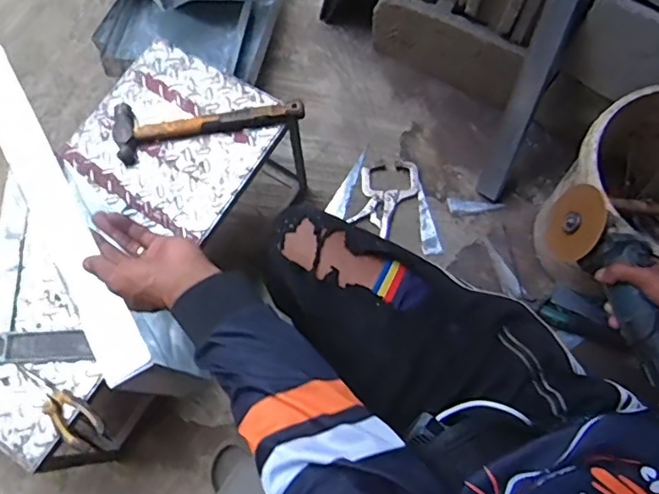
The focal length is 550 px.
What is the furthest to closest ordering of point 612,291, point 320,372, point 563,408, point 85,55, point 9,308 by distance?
point 85,55 > point 9,308 > point 612,291 > point 563,408 > point 320,372

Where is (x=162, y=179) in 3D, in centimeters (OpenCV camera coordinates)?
(-27.1, -10.9, 88.9)

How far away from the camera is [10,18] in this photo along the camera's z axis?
1345 mm

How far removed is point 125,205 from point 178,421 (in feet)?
1.463

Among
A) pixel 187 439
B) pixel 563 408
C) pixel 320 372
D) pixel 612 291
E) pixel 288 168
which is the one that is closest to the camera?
pixel 320 372

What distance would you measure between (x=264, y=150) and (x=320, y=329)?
1.386ft

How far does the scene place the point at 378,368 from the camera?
55.1 cm

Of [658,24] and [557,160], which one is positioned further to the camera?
[557,160]

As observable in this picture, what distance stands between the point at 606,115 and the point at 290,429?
73.3 cm

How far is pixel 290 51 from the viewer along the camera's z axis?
133.1 cm

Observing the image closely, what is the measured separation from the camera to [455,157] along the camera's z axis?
1.253 metres

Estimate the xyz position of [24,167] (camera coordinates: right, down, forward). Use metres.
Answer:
(-0.342, -0.089, 0.611)

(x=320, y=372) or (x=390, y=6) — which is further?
(x=390, y=6)

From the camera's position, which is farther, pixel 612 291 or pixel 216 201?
pixel 216 201

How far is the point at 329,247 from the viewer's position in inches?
23.50

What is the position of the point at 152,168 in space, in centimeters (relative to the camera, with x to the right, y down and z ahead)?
(-29.0, -12.8, 89.7)

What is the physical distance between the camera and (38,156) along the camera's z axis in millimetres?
618

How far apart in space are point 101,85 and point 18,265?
0.619m

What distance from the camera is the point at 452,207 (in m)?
1.206

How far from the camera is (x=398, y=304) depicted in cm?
57.1

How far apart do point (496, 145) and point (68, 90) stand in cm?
101.6

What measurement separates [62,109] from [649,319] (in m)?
1.253

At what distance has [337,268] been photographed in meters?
0.591
